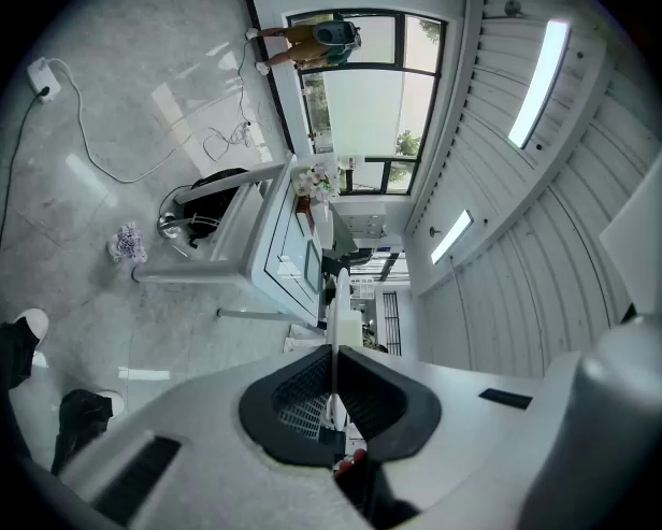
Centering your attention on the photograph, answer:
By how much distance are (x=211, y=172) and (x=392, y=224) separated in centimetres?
429.9

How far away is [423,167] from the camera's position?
276.0 centimetres

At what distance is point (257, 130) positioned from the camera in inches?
61.81

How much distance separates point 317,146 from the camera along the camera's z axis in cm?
277.1

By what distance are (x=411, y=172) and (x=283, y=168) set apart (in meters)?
3.685

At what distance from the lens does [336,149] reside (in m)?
2.832

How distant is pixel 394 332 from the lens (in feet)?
17.654

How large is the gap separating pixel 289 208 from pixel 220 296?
1.047m

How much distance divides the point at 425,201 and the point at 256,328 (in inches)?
163.38

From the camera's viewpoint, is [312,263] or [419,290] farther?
[419,290]

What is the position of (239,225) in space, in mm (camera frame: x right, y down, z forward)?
(-369, -160, 591)

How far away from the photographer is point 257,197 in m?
0.723

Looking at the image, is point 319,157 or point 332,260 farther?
point 332,260

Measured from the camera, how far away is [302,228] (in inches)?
28.96

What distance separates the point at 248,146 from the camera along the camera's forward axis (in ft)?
4.822

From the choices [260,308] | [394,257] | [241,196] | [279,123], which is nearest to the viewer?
[241,196]

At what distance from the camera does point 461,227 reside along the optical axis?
177.0cm

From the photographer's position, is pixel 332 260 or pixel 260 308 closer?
pixel 260 308

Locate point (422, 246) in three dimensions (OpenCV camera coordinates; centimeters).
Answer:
(236.5, -47.3, 381.9)

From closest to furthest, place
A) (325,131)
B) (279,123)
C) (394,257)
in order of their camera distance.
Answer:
(279,123), (325,131), (394,257)

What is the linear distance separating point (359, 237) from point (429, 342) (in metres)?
3.158

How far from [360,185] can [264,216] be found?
376.7cm

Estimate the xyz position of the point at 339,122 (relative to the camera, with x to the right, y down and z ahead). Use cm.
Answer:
(13.5, -254.7, 231.8)
